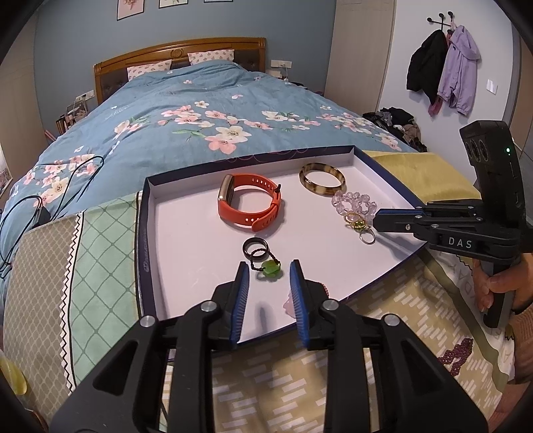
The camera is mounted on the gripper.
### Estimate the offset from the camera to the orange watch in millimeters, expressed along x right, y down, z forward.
[-8, 5, 183]

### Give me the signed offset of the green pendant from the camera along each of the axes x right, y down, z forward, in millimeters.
[2, 42, 159]

